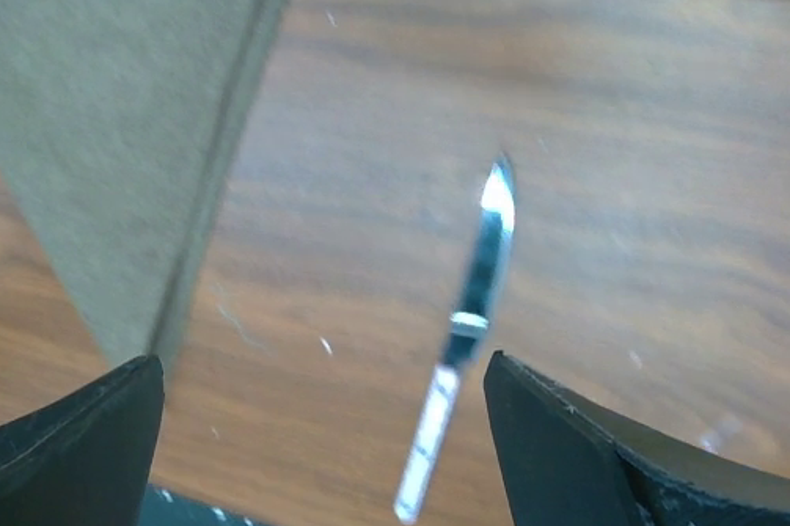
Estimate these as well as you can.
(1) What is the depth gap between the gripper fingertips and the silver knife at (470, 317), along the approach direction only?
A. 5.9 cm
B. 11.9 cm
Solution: B.
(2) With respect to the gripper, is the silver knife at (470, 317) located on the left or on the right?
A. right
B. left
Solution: A.
